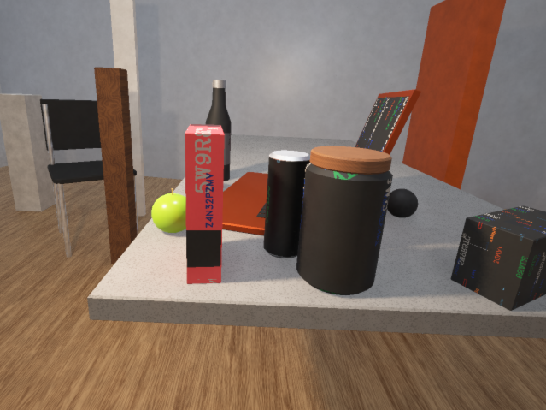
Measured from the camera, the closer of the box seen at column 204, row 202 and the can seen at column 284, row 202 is the box.
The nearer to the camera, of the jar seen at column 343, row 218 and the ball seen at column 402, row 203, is the jar.
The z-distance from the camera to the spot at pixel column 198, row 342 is 124.0 centimetres.
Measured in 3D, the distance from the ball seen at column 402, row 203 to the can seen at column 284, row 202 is 27.6 centimetres.
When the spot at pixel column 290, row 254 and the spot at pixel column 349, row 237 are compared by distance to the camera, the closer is the spot at pixel column 349, row 237.
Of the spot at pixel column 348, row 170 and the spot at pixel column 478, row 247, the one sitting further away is the spot at pixel column 478, row 247.
